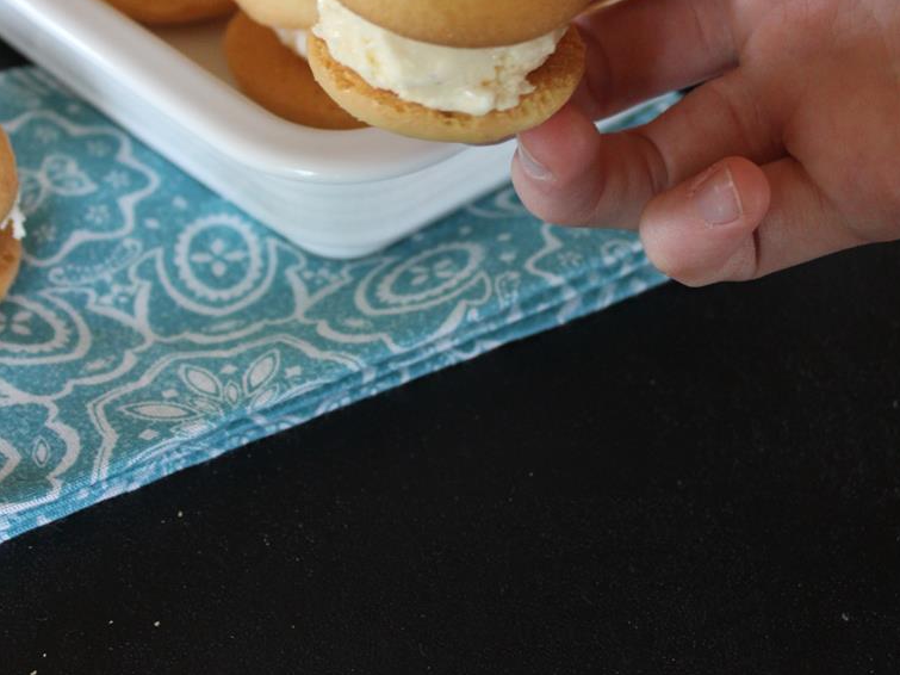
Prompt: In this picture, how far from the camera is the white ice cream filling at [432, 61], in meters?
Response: ~0.489 meters

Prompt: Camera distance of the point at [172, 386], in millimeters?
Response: ~565 millimeters

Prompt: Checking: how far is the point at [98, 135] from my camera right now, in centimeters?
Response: ~64.6 centimeters

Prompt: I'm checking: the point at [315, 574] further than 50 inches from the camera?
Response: no

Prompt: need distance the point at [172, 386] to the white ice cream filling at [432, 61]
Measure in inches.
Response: ~4.4 inches

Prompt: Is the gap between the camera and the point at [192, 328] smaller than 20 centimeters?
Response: no

